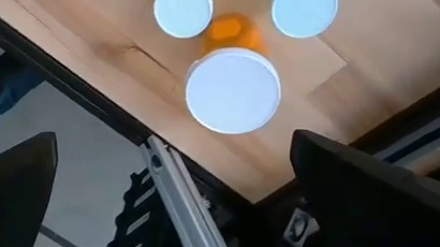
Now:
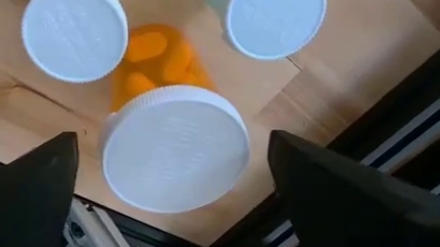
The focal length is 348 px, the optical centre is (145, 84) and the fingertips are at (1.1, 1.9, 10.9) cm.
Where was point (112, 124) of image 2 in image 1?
[195, 65]
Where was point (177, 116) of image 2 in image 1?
[235, 65]
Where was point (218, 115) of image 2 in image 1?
[262, 70]
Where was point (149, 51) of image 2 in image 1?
[227, 32]
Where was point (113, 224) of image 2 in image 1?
[183, 166]
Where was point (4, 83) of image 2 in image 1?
[125, 44]
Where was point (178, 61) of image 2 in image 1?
[246, 42]
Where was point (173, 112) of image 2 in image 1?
[232, 63]
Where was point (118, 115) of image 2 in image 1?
[199, 62]
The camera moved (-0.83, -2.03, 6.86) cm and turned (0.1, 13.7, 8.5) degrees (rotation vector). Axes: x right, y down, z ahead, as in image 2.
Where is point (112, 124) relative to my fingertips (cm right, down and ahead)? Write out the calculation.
Match in image 1: (195, 65)
Lens distortion: small
Corrected for the turn = (195, 65) rotated by (-0.1, -13.7, -8.5) degrees = (108, 65)
Disparity in y = 65 - 124 = -59 px
Pixels from centre = 65 - 84 = -19 px
Depth = (focal length * move down - pixels from centre * move ahead) / disparity = (348 * (-2.03) - (-19) * 6.86) / (-59) = (-706.44 - (-130.34)) / (-59) = -576.1 / (-59) = 9.8 cm
Right of the camera = (x - centre x) * depth / focal length = (112 - 145) * 9.8 / 348 = -0.9 cm
Down from the camera = (y - centre y) * depth / focal length = (124 - 84) * 9.8 / 348 = 1.1 cm
Offset = (right, down, depth) - fingertips = (-0.9, 1.1, 9.8) - (1.1, 1.9, 10.9) = (-2.0, -0.8, -1.1) cm
Between the fingers? maybe
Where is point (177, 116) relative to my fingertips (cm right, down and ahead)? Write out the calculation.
Match in image 1: (235, 65)
Lens distortion: small
Corrected for the turn = (235, 65) rotated by (-0.1, -13.7, -8.5) degrees = (147, 60)
Disparity in y = 60 - 116 = -56 px
Pixels from centre = 60 - 84 = -24 px
Depth = (focal length * move down - pixels from centre * move ahead) / disparity = (348 * (-2.03) - (-24) * 6.86) / (-56) = (-706.44 - (-164.64)) / (-56) = -541.8 / (-56) = 9.7 cm
Right of the camera = (x - centre x) * depth / focal length = (177 - 145) * 9.7 / 348 = 0.9 cm
Down from the camera = (y - centre y) * depth / focal length = (116 - 84) * 9.7 / 348 = 0.9 cm
Offset = (right, down, depth) - fingertips = (0.9, 0.9, 9.7) - (1.1, 1.9, 10.9) = (-0.2, -1.0, -1.2) cm
Between the fingers? maybe
